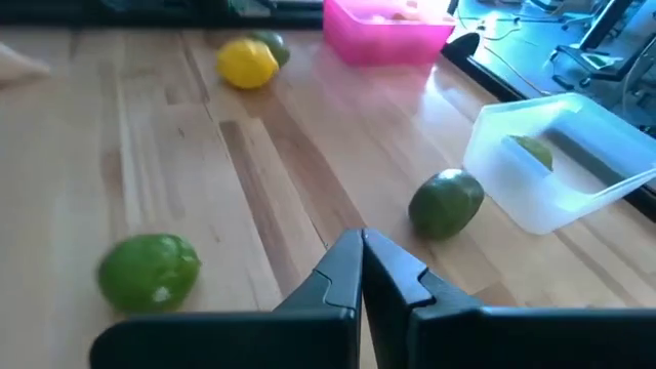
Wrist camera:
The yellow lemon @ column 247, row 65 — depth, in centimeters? 37.1
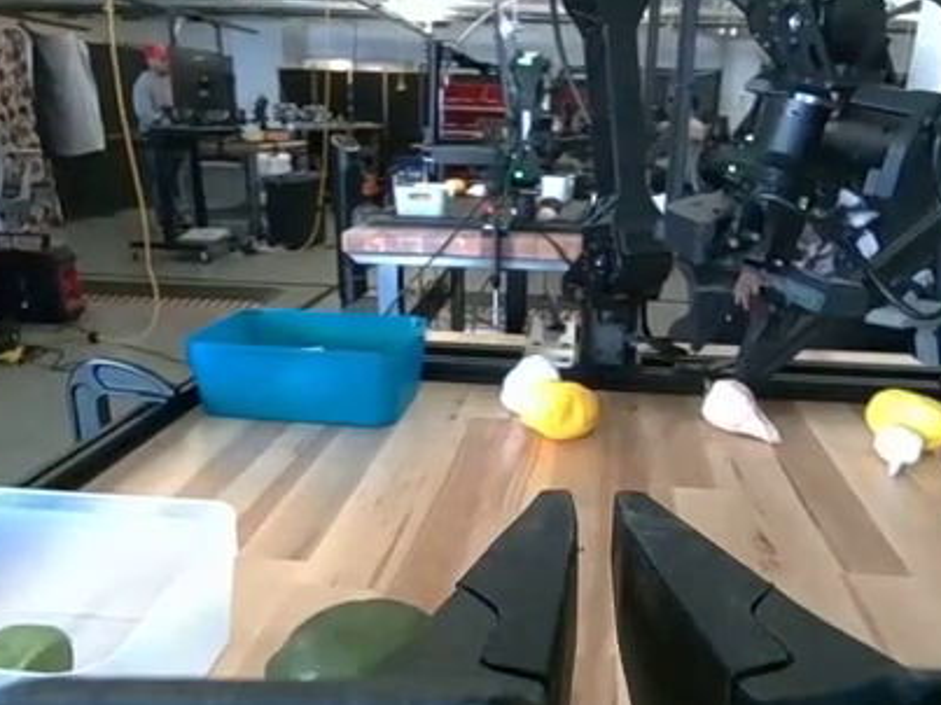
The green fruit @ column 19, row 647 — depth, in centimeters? 29.4
